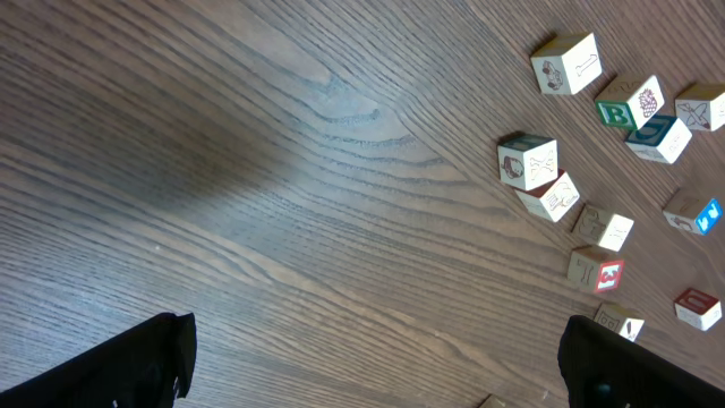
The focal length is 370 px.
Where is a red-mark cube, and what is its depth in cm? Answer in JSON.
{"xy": [698, 308], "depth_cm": 42.9}
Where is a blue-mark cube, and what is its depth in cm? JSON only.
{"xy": [694, 213], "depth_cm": 35.7}
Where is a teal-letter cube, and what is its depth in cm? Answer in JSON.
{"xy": [659, 138], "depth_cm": 30.5}
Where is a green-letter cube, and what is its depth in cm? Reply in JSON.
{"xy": [617, 113], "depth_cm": 29.2}
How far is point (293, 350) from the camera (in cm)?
27.8
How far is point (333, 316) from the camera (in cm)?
28.0
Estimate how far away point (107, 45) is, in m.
0.182
